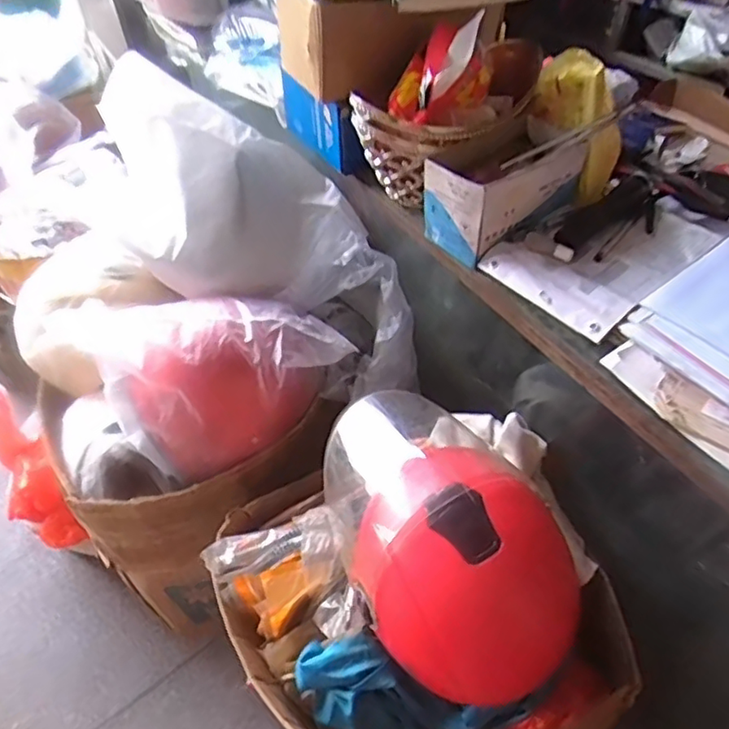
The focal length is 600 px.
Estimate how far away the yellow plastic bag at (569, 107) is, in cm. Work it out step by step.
Endpoints: (559, 53), (598, 199)
Actual span ≈ 17.5 cm
Apparent span = sqrt((598 - 559)^2 + (199 - 53)^2) = 151 px
Depth = focal length * actual span / apparent span = 600 * 17.5 / 151 = 69.5 cm
